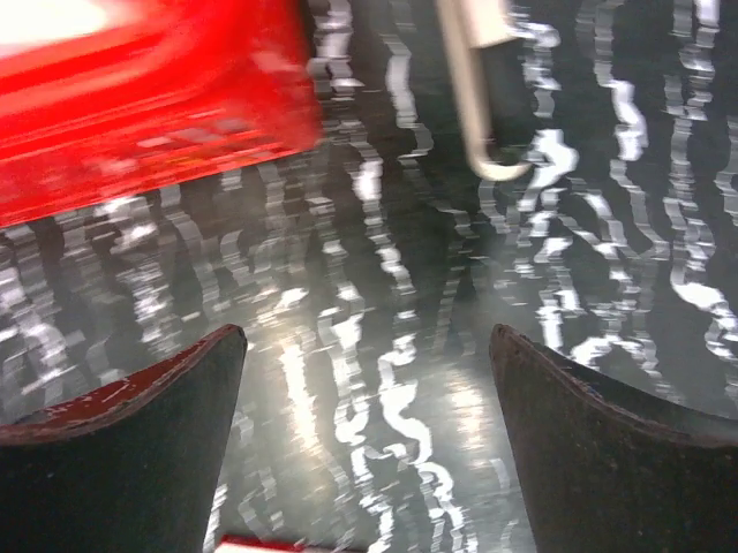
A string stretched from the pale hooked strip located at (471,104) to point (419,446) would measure 246 mm.
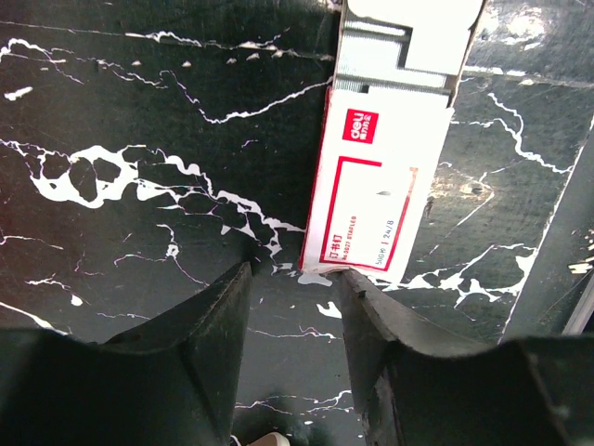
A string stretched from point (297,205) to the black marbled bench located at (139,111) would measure 66 mm.
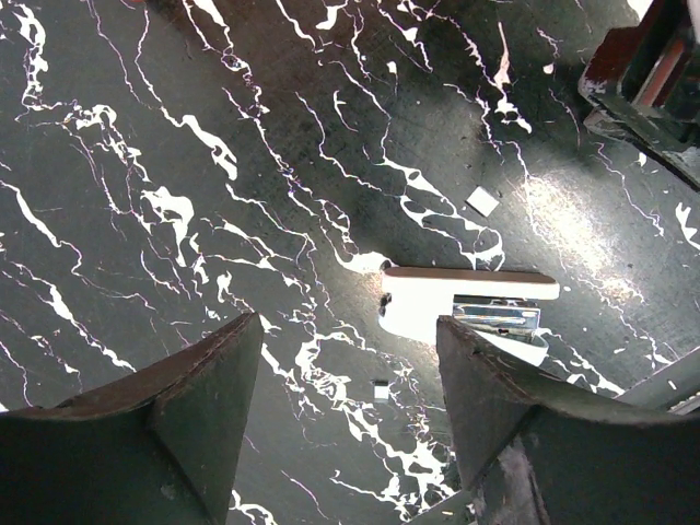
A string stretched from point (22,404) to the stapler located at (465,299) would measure 369 mm.
